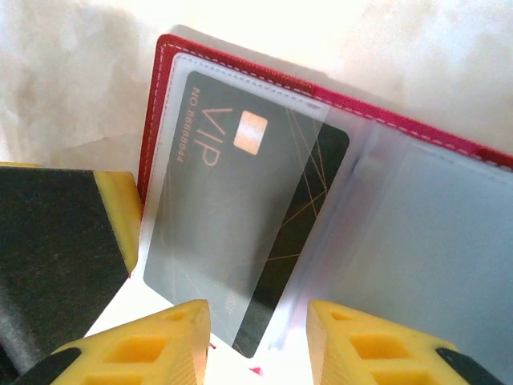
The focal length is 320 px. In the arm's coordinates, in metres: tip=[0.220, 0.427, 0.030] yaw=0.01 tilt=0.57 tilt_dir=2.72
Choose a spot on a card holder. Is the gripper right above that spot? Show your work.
Card holder: pixel (433, 241)
Where the gripper would land: (286, 285)
Gap right in the picture ≈ 0.042 m
Gap up in the picture ≈ 0.024 m
Picture right, in the arm's axes = (cos(yaw), sin(yaw)) = (cos(0.01), sin(0.01)) = (1.000, 0.010)
Picture up, in the arm's axes = (-sin(yaw), cos(yaw)) = (-0.010, 1.000)
Move = gap right · picture right + gap up · picture up = 0.042 · (1.000, 0.010) + 0.024 · (-0.010, 1.000) = (0.042, 0.024) m
New position = tip + move = (0.220, 0.427) + (0.042, 0.024) = (0.262, 0.451) m
Distance to move = √(0.042² + 0.024²) = 0.048 m
Lined up (within 0.02 m)? 0.048 ≥ 0.02, so no
